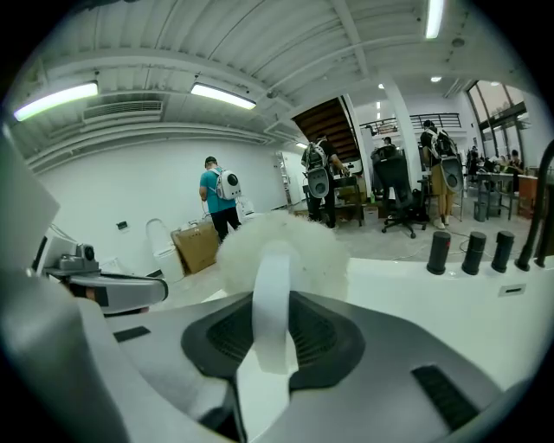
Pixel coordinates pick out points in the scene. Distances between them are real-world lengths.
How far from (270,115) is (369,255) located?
137.31 inches

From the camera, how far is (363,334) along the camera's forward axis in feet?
0.21

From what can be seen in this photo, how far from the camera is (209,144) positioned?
2.46 metres

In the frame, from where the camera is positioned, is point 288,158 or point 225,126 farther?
point 288,158

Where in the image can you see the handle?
(273,302)

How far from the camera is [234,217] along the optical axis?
1972mm

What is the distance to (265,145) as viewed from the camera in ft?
12.32

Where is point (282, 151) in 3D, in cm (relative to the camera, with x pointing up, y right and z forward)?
(263.1, 24.3, 433.2)

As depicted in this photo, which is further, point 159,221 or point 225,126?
point 225,126

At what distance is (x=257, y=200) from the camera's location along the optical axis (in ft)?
11.73

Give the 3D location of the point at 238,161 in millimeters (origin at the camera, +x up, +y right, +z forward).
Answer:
(1614, -949, 3054)

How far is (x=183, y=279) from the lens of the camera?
5.124 ft

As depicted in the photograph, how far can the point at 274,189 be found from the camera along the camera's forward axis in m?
4.13

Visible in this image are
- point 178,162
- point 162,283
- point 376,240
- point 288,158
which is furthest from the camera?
point 288,158

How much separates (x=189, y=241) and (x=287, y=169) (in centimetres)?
404.5

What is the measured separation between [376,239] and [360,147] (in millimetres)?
1903

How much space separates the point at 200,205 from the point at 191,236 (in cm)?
102.2

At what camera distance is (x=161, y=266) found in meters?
1.43
